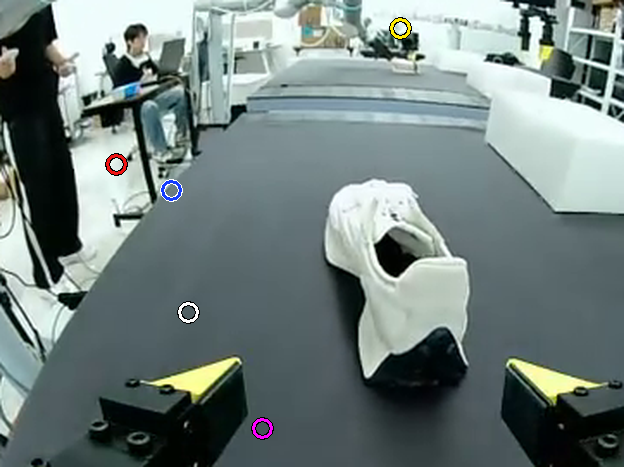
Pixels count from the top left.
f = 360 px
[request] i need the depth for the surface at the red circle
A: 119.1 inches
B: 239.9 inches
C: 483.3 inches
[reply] A
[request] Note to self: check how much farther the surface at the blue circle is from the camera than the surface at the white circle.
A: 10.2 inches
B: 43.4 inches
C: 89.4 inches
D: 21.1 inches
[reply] A
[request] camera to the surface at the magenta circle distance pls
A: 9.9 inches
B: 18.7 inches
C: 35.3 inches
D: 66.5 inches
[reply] A
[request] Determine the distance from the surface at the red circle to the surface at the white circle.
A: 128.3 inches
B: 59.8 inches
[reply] A
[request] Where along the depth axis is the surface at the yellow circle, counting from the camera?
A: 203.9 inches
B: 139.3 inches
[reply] B
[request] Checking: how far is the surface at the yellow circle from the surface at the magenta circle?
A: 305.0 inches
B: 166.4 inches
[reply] B
